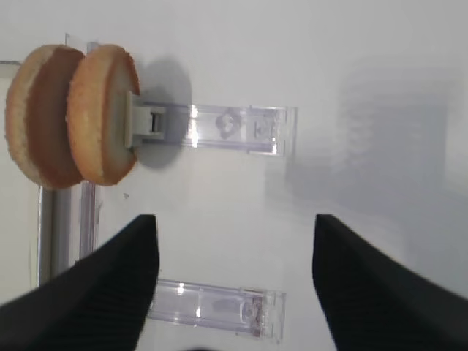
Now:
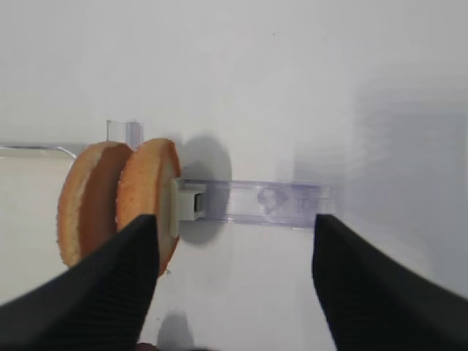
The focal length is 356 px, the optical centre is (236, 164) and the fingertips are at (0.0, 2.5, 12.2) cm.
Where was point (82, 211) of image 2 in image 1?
[30, 103]
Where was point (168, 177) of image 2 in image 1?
[124, 87]
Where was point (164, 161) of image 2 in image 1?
[117, 64]
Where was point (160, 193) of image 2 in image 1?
[112, 94]
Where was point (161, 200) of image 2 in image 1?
[114, 103]
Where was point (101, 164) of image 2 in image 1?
[52, 62]
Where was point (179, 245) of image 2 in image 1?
[137, 166]
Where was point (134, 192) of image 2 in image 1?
[84, 87]
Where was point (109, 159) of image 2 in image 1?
[61, 60]
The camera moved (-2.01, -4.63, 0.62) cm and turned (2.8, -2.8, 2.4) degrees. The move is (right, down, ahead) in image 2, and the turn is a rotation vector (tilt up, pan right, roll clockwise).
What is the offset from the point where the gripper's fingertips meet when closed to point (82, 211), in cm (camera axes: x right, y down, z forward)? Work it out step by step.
In image 1: (30, 103)
Lens distortion: small
With the camera's turn undone = (30, 103) rotated by (-2.8, 2.8, -2.4) degrees = (52, 130)
Parallax in y = 130 − 211 = -81 px
Pixels from centre = 130 − 164 = -34 px
Depth = (focal length × move down − pixels from centre × move ahead) / parallax = (356 × (-4.63) − (-34) × 0.62) / (-81) = (-1648.28 − (-21.08)) / (-81) = -1627.2 / (-81) = 20.1 cm
Right of the camera = (x − centre x) × depth / focal length = (82 − 236) × 20.1 / 356 = -8.7 cm
Down from the camera = (y − centre y) × depth / focal length = (211 − 164) × 20.1 / 356 = 2.7 cm
From the fingertips = (right, down, depth) − fingertips = (-8.7, 2.7, 20.1) − (0.0, 2.5, 12.2) = (-8.7, 0.2, 7.9) cm
Would closing now pinch that exact spot? no
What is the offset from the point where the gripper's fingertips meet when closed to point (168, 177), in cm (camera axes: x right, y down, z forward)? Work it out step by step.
In image 1: (124, 87)
Lens distortion: small
With the camera's turn undone = (124, 87) rotated by (-2.8, 2.8, -2.4) degrees = (141, 110)
Parallax in y = 110 − 177 = -67 px
Pixels from centre = 110 − 164 = -54 px
Depth = (focal length × move down − pixels from centre × move ahead) / parallax = (356 × (-4.63) − (-54) × 0.62) / (-67) = (-1648.28 − (-33.48)) / (-67) = -1614.8 / (-67) = 24.1 cm
Right of the camera = (x − centre x) × depth / focal length = (168 − 236) × 24.1 / 356 = -4.6 cm
Down from the camera = (y − centre y) × depth / focal length = (177 − 164) × 24.1 / 356 = 0.9 cm
From the fingertips = (right, down, depth) − fingertips = (-4.6, 0.9, 24.1) − (0.0, 2.5, 12.2) = (-4.6, -1.6, 11.9) cm
Would closing now pinch that exact spot? no
